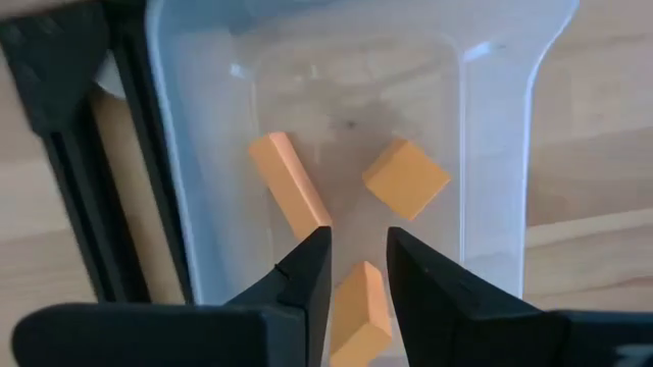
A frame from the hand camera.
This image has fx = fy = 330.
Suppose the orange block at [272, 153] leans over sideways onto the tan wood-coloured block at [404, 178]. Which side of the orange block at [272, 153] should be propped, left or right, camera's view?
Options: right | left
right
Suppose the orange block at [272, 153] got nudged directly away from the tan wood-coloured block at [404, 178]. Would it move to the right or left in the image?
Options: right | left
left
